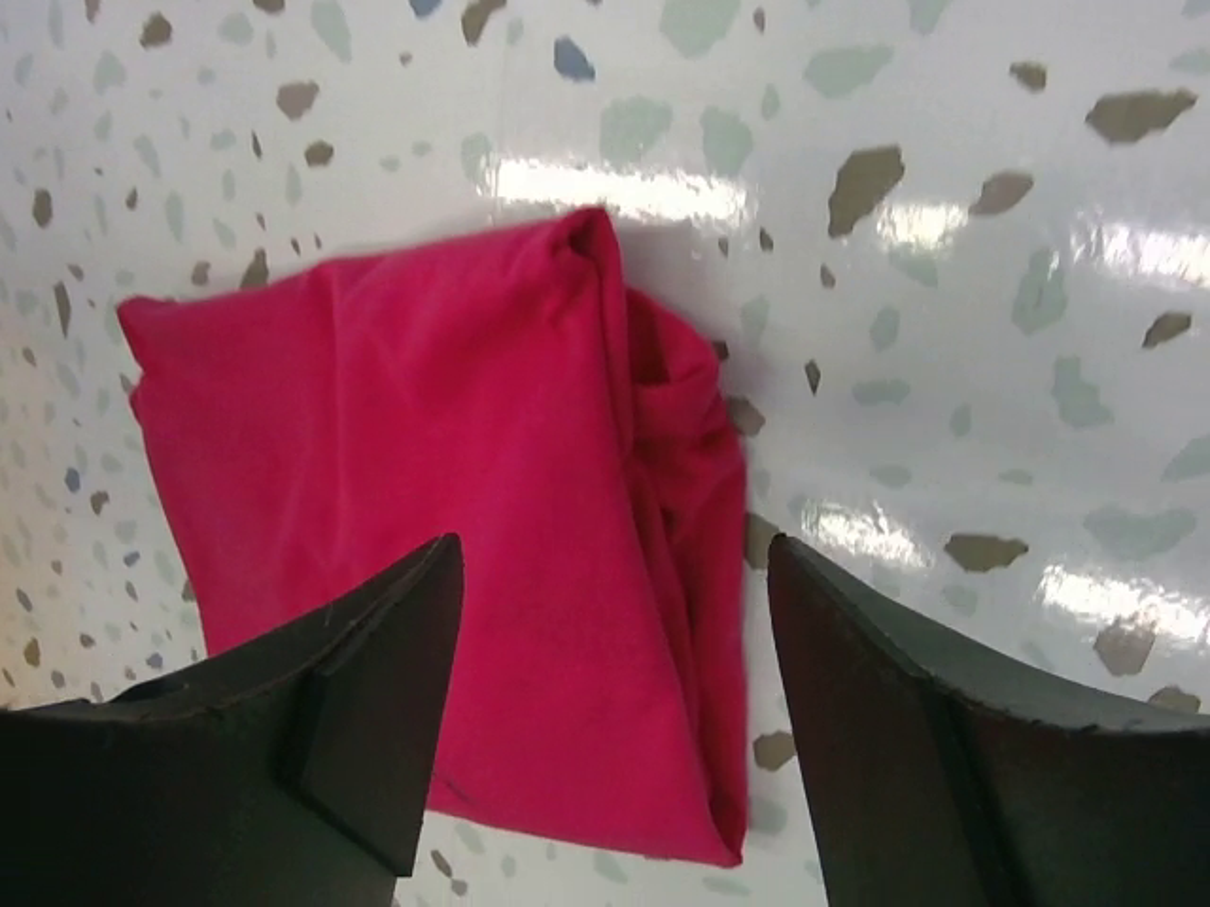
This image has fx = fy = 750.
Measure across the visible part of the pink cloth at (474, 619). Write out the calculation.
Physical span ≈ 19.4 cm
Opposite edges: (402, 252), (515, 828)
Span in pixels = √((515 − 402)² + (828 − 252)²) = 587 px
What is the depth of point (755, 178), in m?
0.199
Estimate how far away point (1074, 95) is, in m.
0.165
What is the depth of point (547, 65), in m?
0.216
